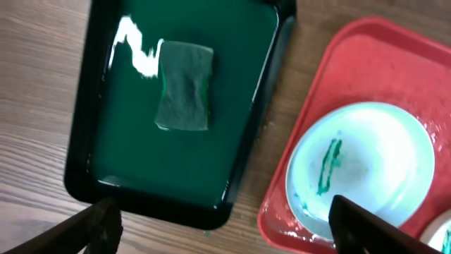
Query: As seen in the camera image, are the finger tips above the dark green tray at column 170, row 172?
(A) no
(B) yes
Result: (A) no
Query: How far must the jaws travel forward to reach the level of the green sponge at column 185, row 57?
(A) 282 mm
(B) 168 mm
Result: (B) 168 mm
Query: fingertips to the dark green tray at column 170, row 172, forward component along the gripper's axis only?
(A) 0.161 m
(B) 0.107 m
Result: (A) 0.161 m
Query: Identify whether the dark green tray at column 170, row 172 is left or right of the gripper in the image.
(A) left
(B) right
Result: (A) left
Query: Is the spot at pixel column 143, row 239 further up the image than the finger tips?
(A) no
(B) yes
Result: (A) no
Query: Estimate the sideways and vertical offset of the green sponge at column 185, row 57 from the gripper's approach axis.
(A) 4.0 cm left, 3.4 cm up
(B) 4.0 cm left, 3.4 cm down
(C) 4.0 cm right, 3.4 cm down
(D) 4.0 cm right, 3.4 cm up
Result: (A) 4.0 cm left, 3.4 cm up
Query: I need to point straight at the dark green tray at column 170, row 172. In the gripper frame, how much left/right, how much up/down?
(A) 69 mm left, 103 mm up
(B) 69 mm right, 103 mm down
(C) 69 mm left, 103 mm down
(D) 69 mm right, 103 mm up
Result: (C) 69 mm left, 103 mm down
